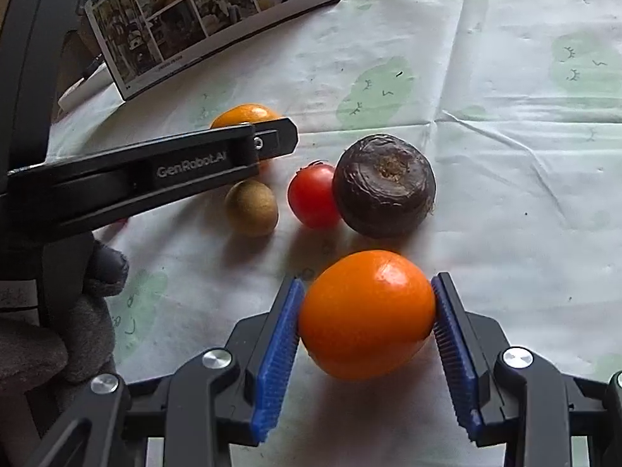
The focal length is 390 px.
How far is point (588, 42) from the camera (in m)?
0.19
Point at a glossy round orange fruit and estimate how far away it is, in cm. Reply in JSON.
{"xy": [368, 311], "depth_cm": 9.7}
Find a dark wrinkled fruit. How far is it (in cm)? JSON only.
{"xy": [382, 186], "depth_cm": 14.2}
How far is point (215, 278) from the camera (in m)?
0.17
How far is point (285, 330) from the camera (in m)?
0.09
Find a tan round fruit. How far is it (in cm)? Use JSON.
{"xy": [252, 211], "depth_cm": 17.0}
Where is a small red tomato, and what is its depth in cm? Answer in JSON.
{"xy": [308, 194], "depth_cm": 16.0}
